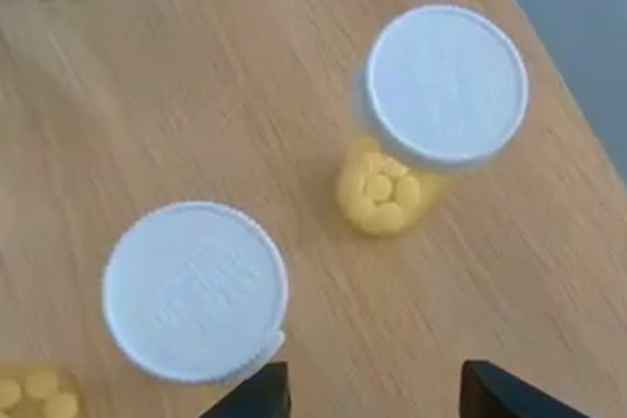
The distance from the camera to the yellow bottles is 0.09 metres.
